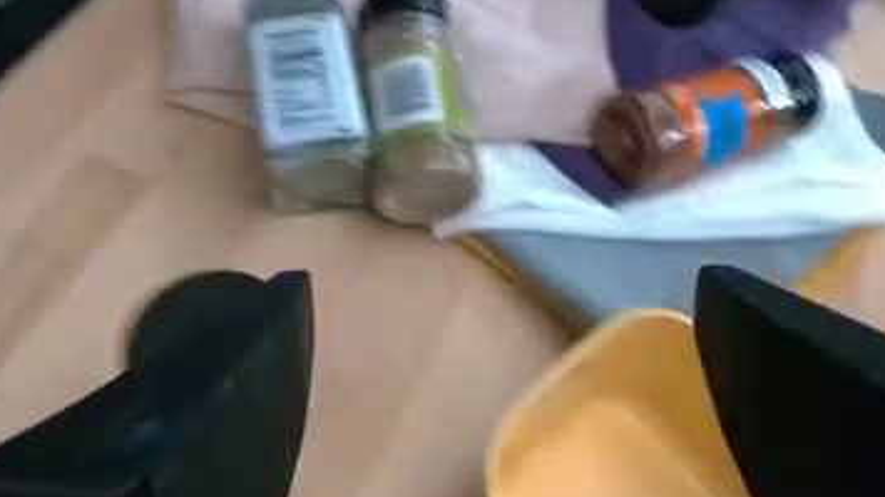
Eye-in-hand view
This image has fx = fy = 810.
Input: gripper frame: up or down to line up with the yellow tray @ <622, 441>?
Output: Move the gripper down.
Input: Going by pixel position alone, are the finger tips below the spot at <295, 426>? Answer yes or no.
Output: No.
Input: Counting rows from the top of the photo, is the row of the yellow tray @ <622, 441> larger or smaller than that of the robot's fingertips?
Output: The row number is larger for the yellow tray @ <622, 441>.
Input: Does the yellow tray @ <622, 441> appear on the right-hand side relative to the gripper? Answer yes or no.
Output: Yes.
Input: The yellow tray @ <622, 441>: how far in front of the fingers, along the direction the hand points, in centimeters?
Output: About 16.3cm along the axis.
